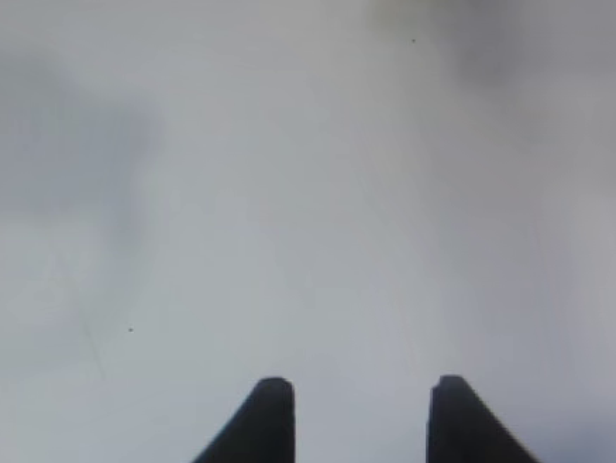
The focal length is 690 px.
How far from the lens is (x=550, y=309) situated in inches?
12.80

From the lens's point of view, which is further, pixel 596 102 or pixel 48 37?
pixel 596 102

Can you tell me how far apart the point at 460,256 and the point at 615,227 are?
8.0 centimetres

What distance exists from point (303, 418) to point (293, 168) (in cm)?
11.1

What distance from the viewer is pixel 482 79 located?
312mm

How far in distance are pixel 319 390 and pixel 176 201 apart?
104mm

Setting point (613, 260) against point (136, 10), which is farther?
point (613, 260)

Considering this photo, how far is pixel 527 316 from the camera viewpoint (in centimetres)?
32.3

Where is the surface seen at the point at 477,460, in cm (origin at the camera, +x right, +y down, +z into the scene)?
(2.2, 2.9, 8.7)

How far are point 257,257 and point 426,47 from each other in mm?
119

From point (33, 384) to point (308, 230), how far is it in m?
0.129

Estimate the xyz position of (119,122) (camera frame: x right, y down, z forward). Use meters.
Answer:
(-0.077, -0.044, 0.290)

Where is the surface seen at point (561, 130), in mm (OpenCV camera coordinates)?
(119, -47, 320)

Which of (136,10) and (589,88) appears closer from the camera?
(136,10)

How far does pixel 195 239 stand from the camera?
29.7 cm

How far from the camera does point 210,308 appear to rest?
300mm

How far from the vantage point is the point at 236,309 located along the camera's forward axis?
0.990 feet

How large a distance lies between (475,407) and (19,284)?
233 mm

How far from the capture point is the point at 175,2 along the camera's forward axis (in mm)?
290

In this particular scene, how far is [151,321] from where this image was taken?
29.7 cm

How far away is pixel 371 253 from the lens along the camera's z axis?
31.0 centimetres
